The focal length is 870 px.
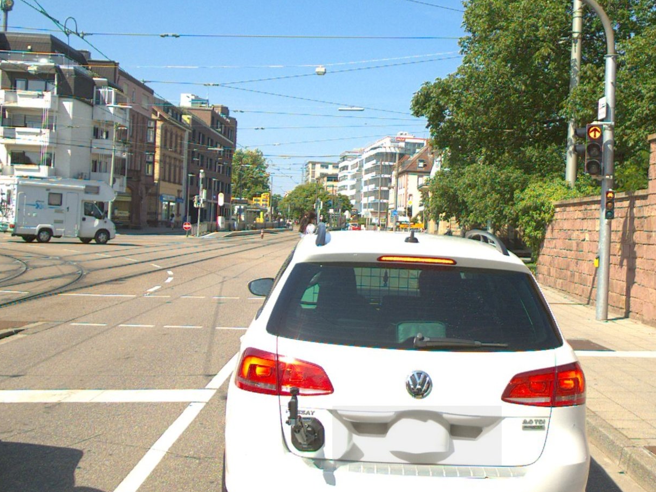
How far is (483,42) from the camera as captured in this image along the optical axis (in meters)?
26.5

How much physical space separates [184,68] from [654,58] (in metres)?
27.3

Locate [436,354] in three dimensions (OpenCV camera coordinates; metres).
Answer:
(0.45, 0.43, 3.58)

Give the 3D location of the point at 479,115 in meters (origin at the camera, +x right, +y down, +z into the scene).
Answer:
(4.42, -3.64, 25.16)

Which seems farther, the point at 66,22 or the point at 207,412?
the point at 66,22

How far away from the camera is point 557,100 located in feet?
84.6

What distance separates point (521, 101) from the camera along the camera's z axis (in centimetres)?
2748

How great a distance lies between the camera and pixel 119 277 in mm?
22146

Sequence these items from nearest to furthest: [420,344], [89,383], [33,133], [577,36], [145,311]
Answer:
[420,344] < [89,383] < [145,311] < [577,36] < [33,133]

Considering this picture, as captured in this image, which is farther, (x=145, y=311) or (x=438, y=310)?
(x=145, y=311)

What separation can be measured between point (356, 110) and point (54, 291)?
42.1 m

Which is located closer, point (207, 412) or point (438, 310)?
point (438, 310)

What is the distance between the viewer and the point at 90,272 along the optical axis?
78.4 feet

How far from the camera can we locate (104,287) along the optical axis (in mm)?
18755

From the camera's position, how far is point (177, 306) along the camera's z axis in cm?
1499

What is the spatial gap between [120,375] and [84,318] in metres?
4.91

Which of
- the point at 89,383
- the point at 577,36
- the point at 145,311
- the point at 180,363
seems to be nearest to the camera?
the point at 89,383

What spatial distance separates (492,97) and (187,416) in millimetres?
21171

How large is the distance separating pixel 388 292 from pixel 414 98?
80.6ft

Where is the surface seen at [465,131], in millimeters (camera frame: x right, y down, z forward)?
(4472, -3545, 27968)

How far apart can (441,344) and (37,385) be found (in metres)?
5.39

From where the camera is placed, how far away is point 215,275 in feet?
78.2

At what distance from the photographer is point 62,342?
34.7 ft
